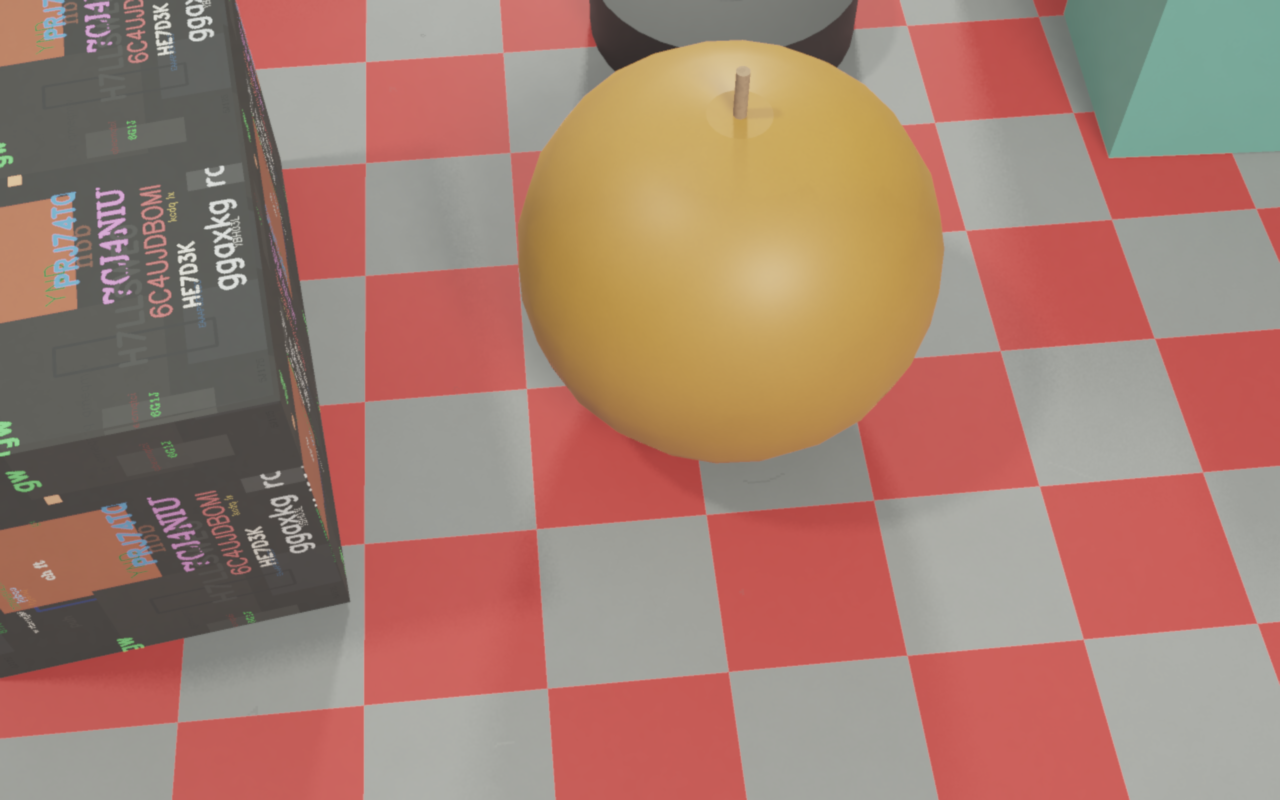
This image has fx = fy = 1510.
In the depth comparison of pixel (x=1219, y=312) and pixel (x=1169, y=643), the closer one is pixel (x=1169, y=643).
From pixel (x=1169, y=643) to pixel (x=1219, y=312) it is 8.5 centimeters.
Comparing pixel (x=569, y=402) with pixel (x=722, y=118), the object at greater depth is pixel (x=569, y=402).
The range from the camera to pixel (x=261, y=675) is 28.7 centimeters.
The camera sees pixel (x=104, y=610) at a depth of 27.5 centimeters.
